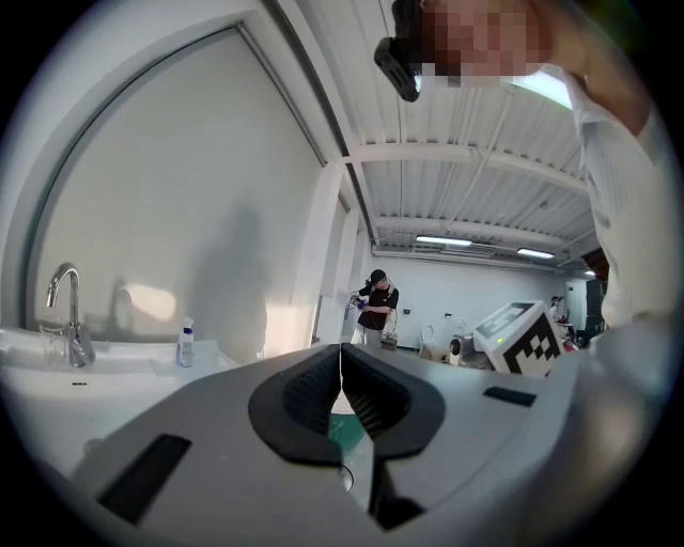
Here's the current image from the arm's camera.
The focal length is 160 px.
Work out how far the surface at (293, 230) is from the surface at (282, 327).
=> 0.8 metres.
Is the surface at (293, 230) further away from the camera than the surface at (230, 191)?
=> Yes.
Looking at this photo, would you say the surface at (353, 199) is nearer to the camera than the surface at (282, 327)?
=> No.
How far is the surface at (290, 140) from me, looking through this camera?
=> 1.0 metres.
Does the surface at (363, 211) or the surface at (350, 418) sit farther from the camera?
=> The surface at (363, 211).
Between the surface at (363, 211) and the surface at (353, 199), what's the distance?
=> 0.6 metres.
